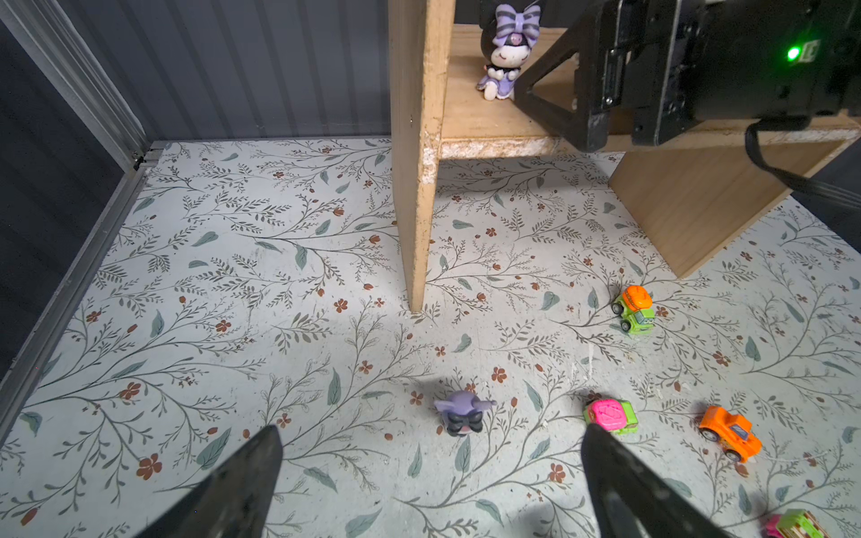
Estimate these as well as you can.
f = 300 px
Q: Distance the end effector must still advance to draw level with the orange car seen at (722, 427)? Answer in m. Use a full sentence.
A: To be level with the orange car seen at (722, 427), the gripper must still advance 0.136 m.
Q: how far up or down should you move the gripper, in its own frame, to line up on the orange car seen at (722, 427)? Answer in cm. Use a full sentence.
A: The up/down move of the end effector in its own frame that lines it up with the orange car seen at (722, 427) is 17.7 cm down.
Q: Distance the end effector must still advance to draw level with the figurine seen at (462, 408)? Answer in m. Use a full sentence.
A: To be level with the figurine seen at (462, 408), the gripper must still advance 0.121 m.
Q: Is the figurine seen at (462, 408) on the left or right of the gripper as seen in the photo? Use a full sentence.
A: To center on the figurine seen at (462, 408), the arm must translate right.
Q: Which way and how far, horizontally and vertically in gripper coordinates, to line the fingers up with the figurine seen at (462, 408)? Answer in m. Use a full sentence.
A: To center the figurine seen at (462, 408) on the tool axis, the gripper moves 0.029 m right and 0.130 m down.
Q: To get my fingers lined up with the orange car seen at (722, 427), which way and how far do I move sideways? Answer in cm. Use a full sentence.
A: Laterally, the orange car seen at (722, 427) lies away from the gripper tips by 29.1 cm right.
